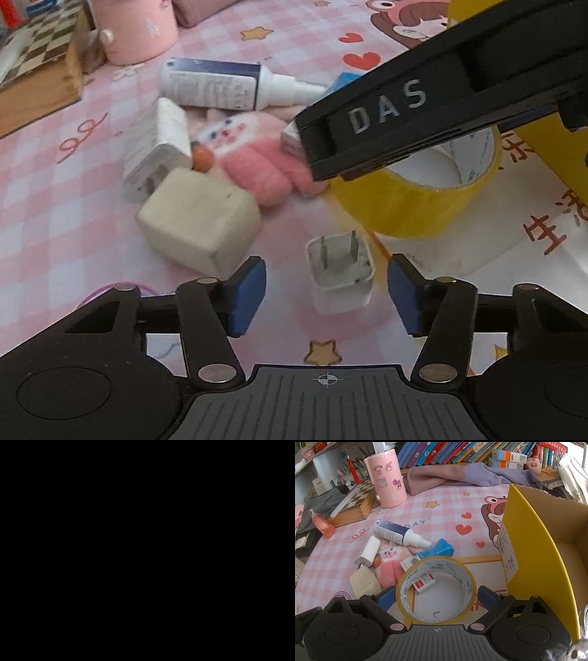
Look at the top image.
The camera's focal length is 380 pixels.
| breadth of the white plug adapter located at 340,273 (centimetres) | 2.7 |
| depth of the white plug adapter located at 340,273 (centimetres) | 15.1 |
